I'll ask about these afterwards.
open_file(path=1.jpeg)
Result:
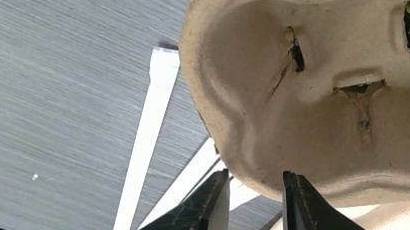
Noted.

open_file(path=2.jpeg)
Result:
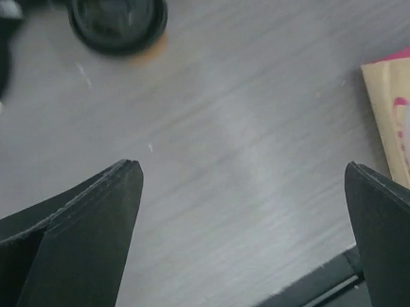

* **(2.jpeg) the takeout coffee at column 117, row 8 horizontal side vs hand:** left
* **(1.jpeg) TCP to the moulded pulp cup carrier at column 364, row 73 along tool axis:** 1.6 inches
